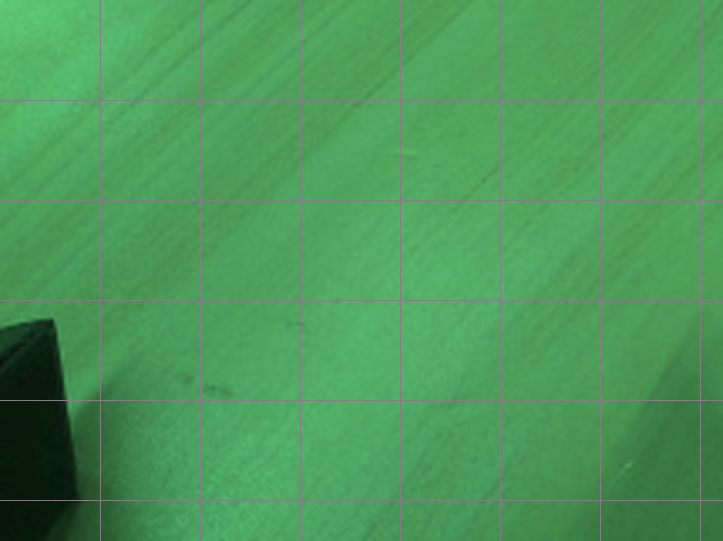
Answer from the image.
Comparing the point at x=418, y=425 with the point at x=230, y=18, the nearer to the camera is the point at x=418, y=425.
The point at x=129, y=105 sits 12.8 centimeters from the camera.
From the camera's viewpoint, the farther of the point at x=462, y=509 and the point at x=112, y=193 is the point at x=112, y=193.
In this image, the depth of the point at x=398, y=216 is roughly 11.8 centimeters.
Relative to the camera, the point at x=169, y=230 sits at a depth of 11.6 centimeters.
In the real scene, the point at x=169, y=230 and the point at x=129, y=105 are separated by 2.7 centimeters, point to point.
